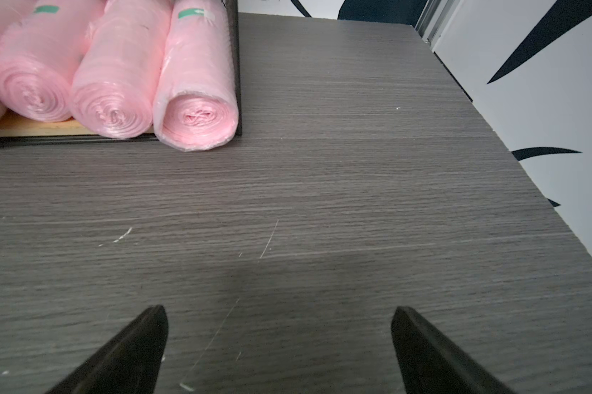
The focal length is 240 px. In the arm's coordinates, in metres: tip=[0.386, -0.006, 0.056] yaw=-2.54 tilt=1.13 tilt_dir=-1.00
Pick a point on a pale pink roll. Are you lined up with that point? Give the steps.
Pale pink roll: pixel (42, 47)
Going straight down, the gripper lands at: (280, 334)
Error right in the picture ≈ -0.157 m
Error up in the picture ≈ 0.137 m
Picture right, in the arm's axes = (cos(yaw), sin(yaw)) = (cos(-2.54), sin(-2.54)) = (-0.824, -0.566)
Picture up, in the arm's axes = (-sin(yaw), cos(yaw)) = (0.566, -0.824)
Move = error right × picture right + error up × picture up = -0.157 × (-0.824, -0.566) + 0.137 × (0.566, -0.824) = (0.207, -0.024) m
Goal = tip + move = (0.386, -0.006) + (0.207, -0.024) = (0.593, -0.030) m
Length of the move = √(0.207² + (-0.024)²) = 0.208 m
Lined up (within 0.02 m)? 0.208 ≥ 0.02, so no
